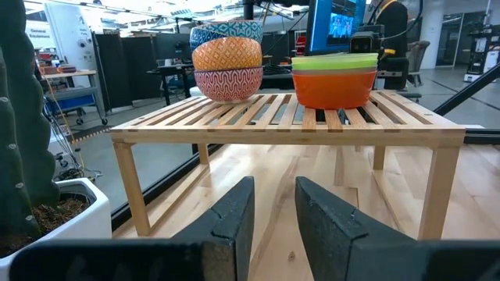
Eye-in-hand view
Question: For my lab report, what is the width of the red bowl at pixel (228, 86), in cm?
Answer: 5.2 cm

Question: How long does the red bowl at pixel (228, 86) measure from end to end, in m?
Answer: 0.101 m

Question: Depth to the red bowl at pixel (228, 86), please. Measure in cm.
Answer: 38.8 cm

